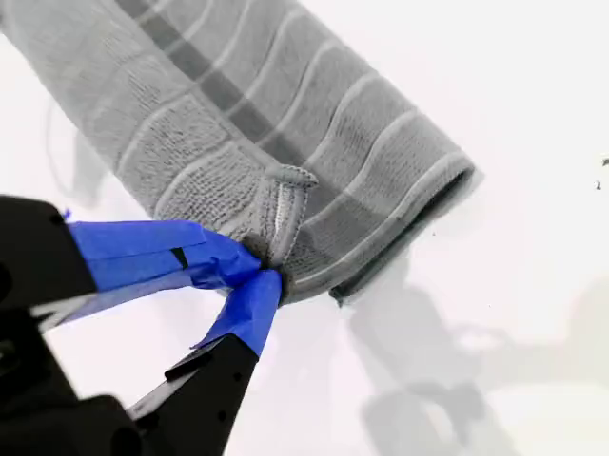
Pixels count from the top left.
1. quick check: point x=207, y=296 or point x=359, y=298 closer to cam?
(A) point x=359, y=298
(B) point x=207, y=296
A
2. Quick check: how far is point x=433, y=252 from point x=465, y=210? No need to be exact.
0.02 m.
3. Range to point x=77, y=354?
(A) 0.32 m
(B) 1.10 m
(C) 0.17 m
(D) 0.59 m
A
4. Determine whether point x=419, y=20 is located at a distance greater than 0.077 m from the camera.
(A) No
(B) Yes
B
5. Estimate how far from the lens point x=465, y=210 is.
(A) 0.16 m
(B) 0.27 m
A
